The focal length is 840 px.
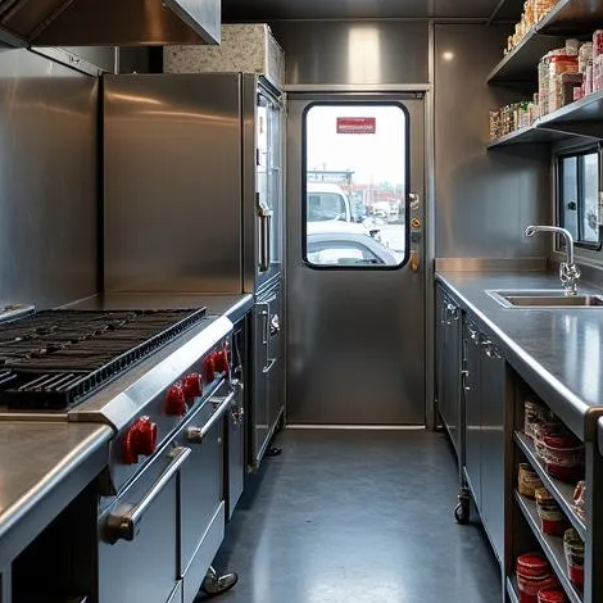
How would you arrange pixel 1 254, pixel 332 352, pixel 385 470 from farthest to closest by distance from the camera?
1. pixel 332 352
2. pixel 385 470
3. pixel 1 254

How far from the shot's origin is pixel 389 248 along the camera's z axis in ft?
17.0

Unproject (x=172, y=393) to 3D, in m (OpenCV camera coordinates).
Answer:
(-0.32, 0.22, 2.18)

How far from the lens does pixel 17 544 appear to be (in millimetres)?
1226

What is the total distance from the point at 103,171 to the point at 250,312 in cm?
93

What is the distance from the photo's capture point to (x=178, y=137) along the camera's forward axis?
3.82 metres

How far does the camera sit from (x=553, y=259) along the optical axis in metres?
4.91

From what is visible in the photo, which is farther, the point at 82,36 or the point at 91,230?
the point at 91,230

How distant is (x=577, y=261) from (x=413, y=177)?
3.92 feet

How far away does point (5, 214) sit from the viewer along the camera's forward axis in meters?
2.85

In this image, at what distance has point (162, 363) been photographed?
2134mm

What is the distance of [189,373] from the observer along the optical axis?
2387mm

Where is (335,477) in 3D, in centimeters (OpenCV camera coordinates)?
(18, 86, 426)

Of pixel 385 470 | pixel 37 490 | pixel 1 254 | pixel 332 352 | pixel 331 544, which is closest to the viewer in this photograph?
pixel 37 490

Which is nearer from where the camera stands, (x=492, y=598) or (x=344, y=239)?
(x=492, y=598)

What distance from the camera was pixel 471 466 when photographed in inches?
137

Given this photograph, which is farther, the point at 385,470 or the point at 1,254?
the point at 385,470

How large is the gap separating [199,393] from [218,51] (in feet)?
7.26

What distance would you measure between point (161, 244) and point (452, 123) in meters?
2.06

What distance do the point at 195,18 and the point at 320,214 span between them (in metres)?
2.43

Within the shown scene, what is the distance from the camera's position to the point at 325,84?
4957 mm

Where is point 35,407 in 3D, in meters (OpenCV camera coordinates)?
(-0.51, 0.20, 1.70)

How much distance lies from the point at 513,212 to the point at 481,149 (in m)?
0.43
